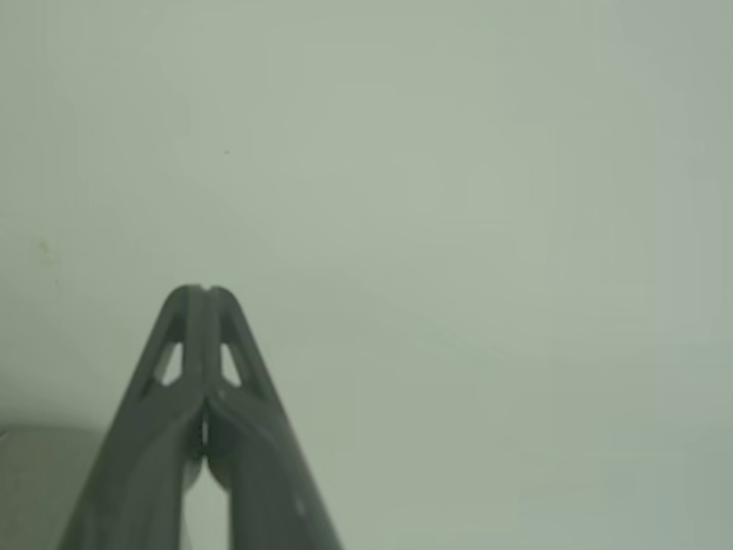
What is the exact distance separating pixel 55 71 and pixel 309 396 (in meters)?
0.462

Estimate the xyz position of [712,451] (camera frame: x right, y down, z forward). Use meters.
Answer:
(0.394, 0.207, 0.823)

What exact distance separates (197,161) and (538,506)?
2.040 ft

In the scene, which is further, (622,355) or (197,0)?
(622,355)

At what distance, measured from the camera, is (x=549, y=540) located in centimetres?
90.0

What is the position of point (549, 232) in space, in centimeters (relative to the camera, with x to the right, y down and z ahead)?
(17.2, -4.2, 66.1)

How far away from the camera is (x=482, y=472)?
2.695 ft

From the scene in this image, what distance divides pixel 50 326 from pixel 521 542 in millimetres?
689

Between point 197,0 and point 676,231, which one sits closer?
point 197,0

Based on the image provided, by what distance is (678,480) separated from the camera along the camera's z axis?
84.7 cm

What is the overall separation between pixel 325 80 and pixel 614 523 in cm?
69.2

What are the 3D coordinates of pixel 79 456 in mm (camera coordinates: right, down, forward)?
(-341, 223, 682)

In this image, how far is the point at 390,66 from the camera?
1.870 feet

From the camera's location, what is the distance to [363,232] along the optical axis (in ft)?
2.128

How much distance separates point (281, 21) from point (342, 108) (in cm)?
9.7

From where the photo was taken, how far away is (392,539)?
0.881 meters

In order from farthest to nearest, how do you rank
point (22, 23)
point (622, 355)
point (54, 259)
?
point (622, 355) → point (54, 259) → point (22, 23)

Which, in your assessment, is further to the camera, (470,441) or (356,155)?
(470,441)

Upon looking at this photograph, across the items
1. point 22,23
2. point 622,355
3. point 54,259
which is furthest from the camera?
point 622,355

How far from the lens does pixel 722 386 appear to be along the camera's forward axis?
772 millimetres

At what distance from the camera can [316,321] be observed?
69.6cm

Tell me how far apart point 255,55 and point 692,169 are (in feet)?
1.340

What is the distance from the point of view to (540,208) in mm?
647
